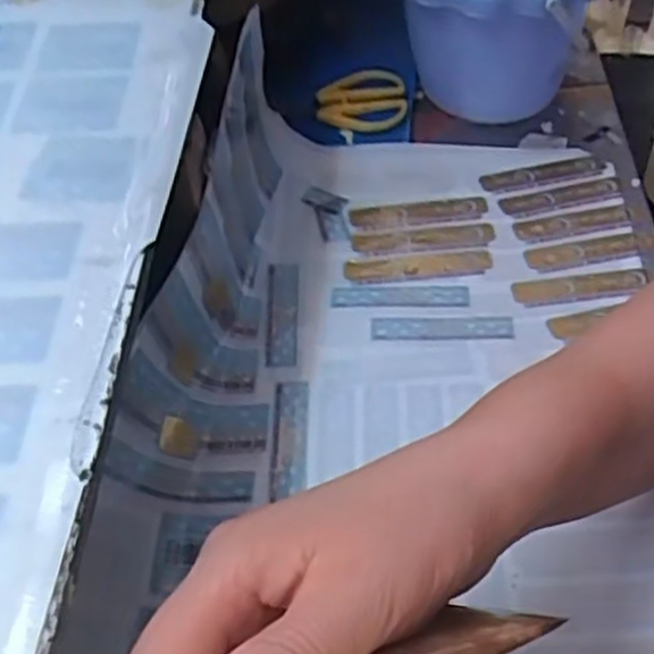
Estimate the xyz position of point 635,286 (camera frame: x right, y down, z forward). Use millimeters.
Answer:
(191, -26, 485)

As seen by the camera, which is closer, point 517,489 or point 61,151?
point 517,489

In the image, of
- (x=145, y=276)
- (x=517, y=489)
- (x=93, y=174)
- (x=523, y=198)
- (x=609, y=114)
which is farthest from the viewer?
(x=609, y=114)

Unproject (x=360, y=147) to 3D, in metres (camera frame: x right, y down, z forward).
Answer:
(0.026, -0.123, 0.586)

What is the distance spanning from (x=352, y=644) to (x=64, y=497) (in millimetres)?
119

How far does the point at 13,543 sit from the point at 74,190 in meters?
0.167

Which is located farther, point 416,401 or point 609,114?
point 609,114

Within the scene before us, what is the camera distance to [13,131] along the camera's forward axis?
402 mm

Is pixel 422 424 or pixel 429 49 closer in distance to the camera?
pixel 422 424

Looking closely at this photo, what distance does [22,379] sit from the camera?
0.305 meters

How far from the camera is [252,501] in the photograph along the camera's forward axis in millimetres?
405

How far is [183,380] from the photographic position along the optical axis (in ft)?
1.453

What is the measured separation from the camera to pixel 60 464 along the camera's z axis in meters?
0.279

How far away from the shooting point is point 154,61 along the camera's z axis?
1.395 feet

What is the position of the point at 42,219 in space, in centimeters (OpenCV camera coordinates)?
(-11.4, -4.1, 36.2)

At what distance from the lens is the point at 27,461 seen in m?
0.283

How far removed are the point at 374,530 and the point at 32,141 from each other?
0.265 metres

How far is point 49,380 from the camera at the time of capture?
0.303m

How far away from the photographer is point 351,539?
0.704 ft

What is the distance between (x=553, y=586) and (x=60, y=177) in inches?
11.21

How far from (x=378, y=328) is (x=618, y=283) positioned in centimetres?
15.4

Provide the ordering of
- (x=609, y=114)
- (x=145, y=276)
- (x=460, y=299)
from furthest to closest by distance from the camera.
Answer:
(x=609, y=114), (x=460, y=299), (x=145, y=276)

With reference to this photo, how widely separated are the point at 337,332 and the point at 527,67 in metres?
0.231
